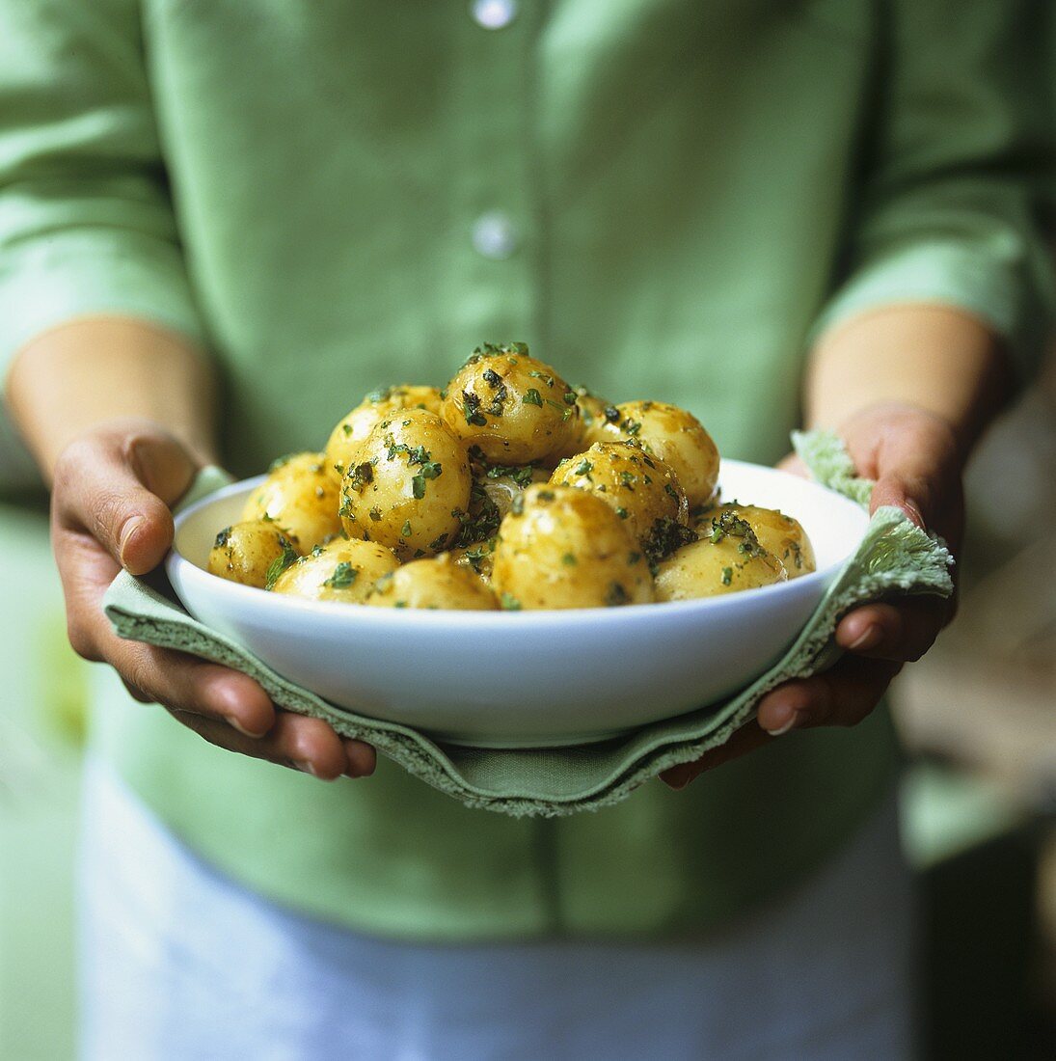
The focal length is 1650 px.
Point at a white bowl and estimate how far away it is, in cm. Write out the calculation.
Position in the image: (524, 646)
Endpoints: (194, 614), (804, 619)
Size in the image = √((804 − 194)² + (619 − 614)²) = 610 px
True size ≈ 20.1 cm
Depth = focal length × true size ÷ size in the image = 1650 × 20.1 ÷ 610 = 54.4 cm
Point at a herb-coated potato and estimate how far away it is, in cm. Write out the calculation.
Position in the image: (568, 554)
Endpoints: (500, 537), (648, 573)
Size in the image = √((648 − 500)² + (573 − 537)²) = 152 px
True size ≈ 5.2 cm
Depth = focal length × true size ÷ size in the image = 1650 × 5.2 ÷ 152 = 56.4 cm
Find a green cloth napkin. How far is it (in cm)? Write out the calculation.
Position in the image: (581, 763)
Endpoints: (122, 636), (950, 591)
Size in the image = √((950 − 122)² + (636 − 591)²) = 829 px
True size ≈ 28.5 cm
Depth = focal length × true size ÷ size in the image = 1650 × 28.5 ÷ 829 = 56.7 cm
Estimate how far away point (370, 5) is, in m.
0.79
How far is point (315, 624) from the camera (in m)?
0.53
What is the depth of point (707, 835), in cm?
81.4
